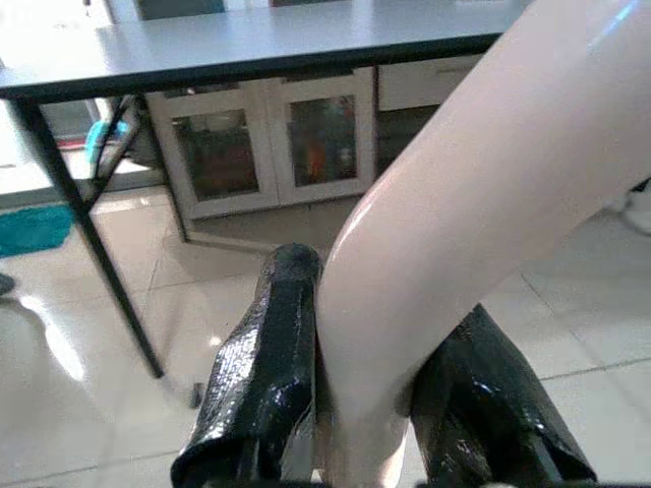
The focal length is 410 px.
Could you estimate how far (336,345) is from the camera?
0.213 ft

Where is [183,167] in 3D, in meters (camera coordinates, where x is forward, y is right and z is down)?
(1.254, -0.424, -0.219)

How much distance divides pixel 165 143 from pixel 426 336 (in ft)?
4.14

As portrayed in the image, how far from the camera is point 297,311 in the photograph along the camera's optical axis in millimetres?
66

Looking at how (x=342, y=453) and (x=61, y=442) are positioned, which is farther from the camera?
(x=61, y=442)

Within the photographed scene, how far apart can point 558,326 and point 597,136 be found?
101.3cm

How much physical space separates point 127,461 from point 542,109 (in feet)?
3.15

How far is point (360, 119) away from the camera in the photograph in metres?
1.25

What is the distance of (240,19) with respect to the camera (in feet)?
2.83

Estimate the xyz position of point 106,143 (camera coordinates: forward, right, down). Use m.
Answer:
(0.781, -0.410, -0.181)

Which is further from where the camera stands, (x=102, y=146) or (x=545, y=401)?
(x=102, y=146)

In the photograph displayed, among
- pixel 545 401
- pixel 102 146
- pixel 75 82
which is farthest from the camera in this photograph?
pixel 102 146

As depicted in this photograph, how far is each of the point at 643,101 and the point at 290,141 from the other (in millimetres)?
1243

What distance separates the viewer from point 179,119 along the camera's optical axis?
117.8 cm

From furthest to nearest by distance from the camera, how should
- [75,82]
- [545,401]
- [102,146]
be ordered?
[102,146], [75,82], [545,401]

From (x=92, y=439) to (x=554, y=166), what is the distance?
101.6 centimetres

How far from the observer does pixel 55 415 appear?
2.914 feet

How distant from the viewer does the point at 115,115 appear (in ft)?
2.48

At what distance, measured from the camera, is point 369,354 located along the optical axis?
0.206 ft

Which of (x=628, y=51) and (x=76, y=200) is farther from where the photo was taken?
(x=76, y=200)

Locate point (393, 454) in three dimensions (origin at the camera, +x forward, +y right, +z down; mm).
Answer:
(83, 14, 44)

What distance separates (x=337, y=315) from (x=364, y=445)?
0.091 feet

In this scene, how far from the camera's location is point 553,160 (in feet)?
0.24
